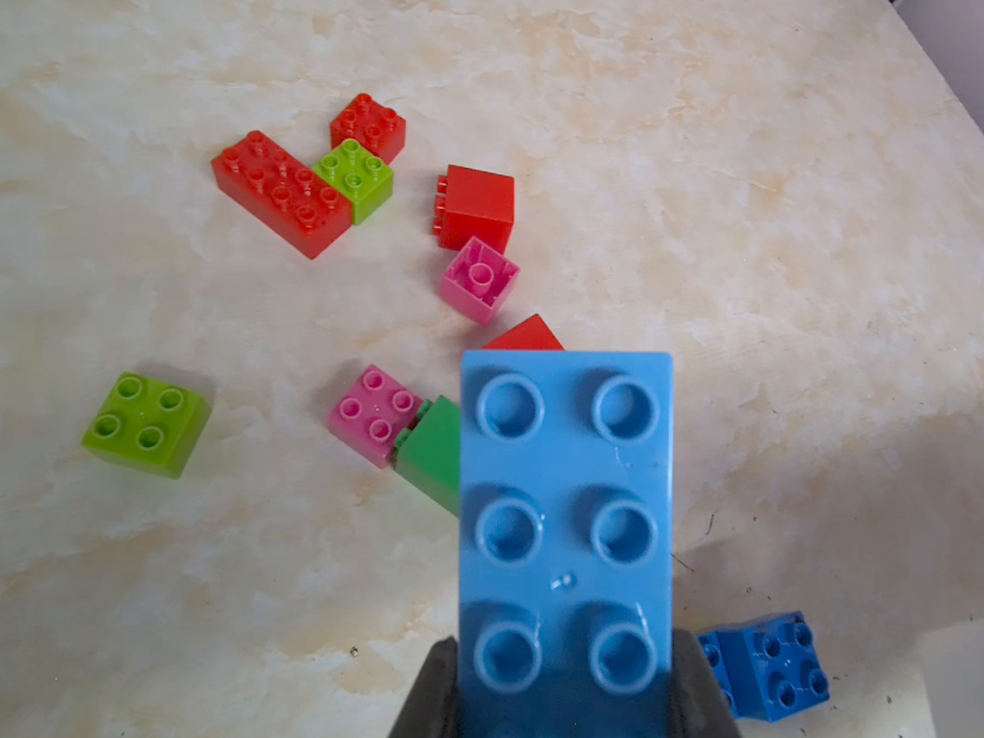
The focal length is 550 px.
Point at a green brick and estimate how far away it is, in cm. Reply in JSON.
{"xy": [146, 429], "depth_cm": 22.0}
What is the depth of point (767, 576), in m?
0.298
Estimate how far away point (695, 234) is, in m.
0.390
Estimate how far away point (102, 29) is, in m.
0.314
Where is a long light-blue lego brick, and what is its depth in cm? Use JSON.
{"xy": [567, 418], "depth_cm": 8.1}
